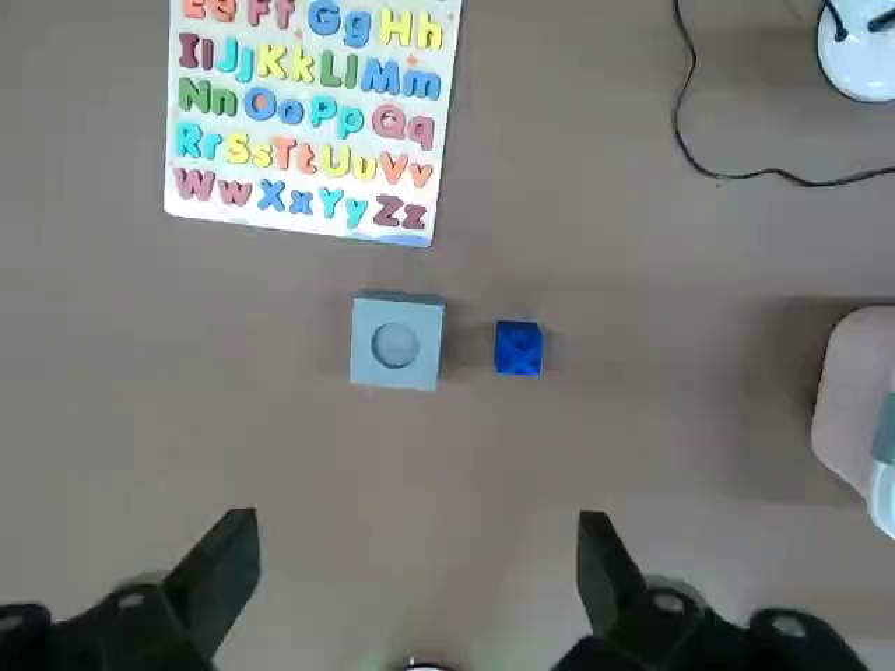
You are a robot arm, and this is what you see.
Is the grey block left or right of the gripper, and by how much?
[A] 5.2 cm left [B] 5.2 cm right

[A]

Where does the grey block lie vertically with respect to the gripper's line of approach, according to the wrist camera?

0.2 cm up

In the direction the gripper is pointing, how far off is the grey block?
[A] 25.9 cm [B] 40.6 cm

[B]

